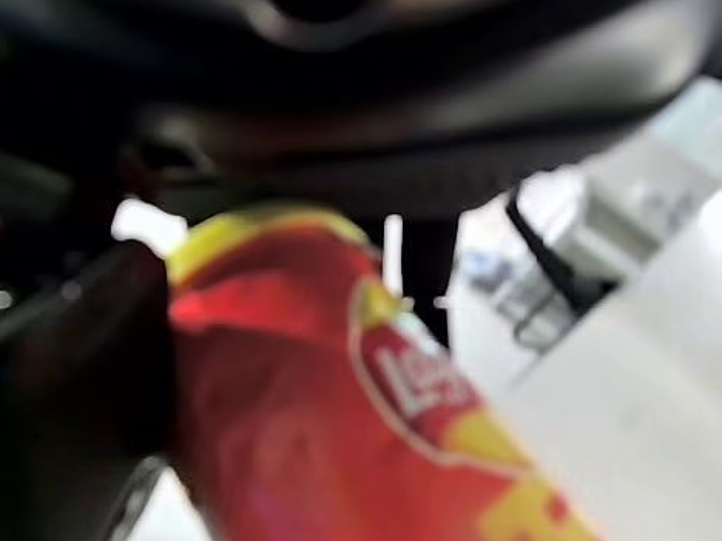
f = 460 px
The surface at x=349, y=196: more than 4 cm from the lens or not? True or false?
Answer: True.
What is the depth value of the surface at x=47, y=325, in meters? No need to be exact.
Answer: Roughly 0.06 m.
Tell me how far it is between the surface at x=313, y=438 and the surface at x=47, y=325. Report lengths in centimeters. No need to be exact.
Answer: It comes to 4 cm.
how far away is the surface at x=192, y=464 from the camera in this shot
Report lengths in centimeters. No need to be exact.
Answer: It's about 8 cm away.
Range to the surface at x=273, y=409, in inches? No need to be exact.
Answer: Roughly 3 in.
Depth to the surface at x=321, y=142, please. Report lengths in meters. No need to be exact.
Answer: Looks like 0.06 m.
